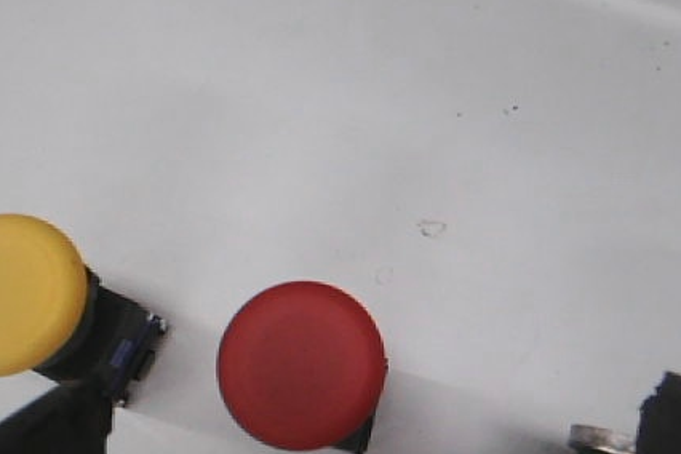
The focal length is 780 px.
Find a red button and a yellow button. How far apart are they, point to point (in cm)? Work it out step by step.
Red button: pixel (301, 358), depth ≈ 17.8 cm
Yellow button: pixel (5, 283), depth ≈ 18.2 cm
Offset across the image ≈ 7.0 cm
Depth offset = 18.2 - 17.8 = 0.4 cm
Total distance = √(offset across the image² + depth offset²) = √(7.0² + 0.4²) = 7.0 cm
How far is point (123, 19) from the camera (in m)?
0.29
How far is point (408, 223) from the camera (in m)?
0.27
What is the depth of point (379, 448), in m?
0.24
